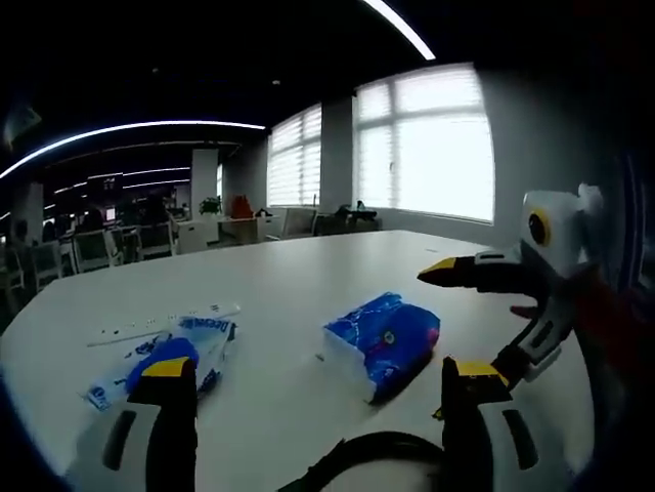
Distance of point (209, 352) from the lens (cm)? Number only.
22.0
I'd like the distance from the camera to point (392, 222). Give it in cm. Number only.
227.4
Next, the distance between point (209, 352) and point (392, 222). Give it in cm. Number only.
230.2
